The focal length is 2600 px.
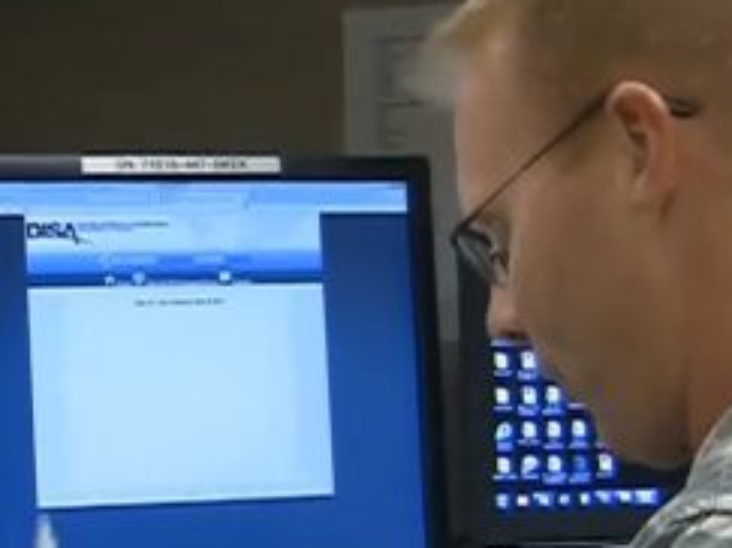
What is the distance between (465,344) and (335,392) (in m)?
0.12

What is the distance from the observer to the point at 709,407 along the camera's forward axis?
46.1 inches

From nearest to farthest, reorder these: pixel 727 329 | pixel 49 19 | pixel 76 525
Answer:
pixel 727 329 → pixel 76 525 → pixel 49 19

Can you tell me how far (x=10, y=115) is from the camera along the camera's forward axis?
223cm

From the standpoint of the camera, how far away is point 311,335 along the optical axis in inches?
76.5

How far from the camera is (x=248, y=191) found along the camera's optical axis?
193 cm

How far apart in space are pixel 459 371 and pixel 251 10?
1.21ft

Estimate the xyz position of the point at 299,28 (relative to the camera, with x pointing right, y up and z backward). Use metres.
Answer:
(-0.06, 0.20, -2.16)

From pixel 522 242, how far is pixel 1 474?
74 cm

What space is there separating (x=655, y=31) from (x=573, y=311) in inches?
5.1

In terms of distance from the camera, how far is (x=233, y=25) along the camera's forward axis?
2.17 meters

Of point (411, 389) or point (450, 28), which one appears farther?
point (411, 389)

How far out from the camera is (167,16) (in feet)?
7.18

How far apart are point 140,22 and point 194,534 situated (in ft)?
1.66

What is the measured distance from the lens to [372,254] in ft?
6.48

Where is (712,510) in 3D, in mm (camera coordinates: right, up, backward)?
(132, -91, -1005)

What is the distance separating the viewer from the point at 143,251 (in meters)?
1.90

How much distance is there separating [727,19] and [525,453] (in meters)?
0.86

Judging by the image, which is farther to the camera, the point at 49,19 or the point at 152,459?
the point at 49,19

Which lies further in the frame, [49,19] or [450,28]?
[49,19]

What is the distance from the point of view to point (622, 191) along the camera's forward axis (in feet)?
3.79

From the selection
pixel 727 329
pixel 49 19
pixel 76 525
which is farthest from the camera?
pixel 49 19

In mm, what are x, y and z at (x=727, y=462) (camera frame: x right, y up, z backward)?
(144, -75, -1049)
